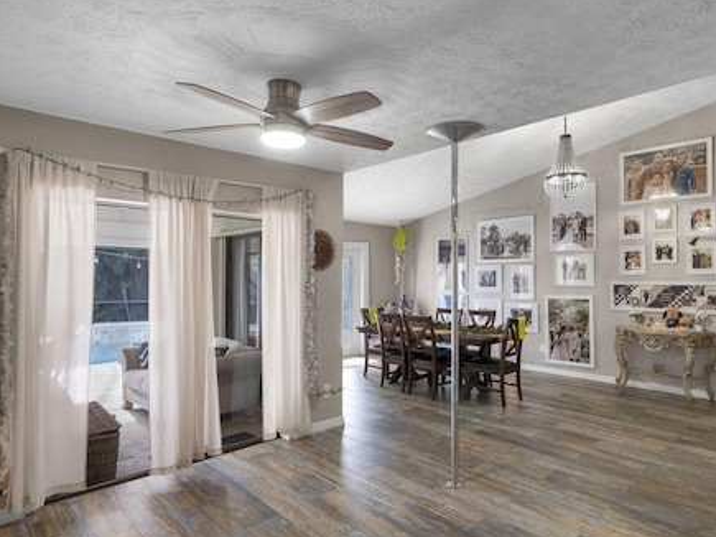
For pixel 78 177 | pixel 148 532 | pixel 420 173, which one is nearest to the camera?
pixel 148 532

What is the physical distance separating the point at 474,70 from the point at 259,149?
1.97 meters

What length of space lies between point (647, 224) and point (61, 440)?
6403 mm

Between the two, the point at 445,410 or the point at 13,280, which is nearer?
the point at 13,280

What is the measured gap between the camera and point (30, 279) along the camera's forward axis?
2.75 metres

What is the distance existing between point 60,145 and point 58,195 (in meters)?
0.33

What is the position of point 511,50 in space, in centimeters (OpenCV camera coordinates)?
(73, -102, 207)

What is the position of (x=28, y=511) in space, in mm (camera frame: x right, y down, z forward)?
(-1986, 1479, 2726)

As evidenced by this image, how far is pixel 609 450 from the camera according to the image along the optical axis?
3.49 metres

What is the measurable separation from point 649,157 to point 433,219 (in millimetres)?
3686

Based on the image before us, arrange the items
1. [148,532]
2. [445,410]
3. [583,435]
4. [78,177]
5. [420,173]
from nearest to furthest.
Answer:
1. [148,532]
2. [78,177]
3. [583,435]
4. [445,410]
5. [420,173]

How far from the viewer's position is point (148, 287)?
10.7 feet

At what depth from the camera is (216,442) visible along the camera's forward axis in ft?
11.5

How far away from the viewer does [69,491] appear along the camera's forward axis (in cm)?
290

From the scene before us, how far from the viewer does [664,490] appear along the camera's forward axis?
9.22 ft

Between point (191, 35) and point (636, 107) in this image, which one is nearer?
point (191, 35)

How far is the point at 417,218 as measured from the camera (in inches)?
339

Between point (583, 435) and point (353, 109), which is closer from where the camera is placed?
point (353, 109)

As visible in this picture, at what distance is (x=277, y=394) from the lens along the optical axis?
3895mm

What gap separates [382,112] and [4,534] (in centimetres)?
332

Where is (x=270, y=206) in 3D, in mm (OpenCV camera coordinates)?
(-744, -530, 3891)

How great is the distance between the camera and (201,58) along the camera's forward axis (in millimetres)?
2198

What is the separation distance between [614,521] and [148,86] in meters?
3.63
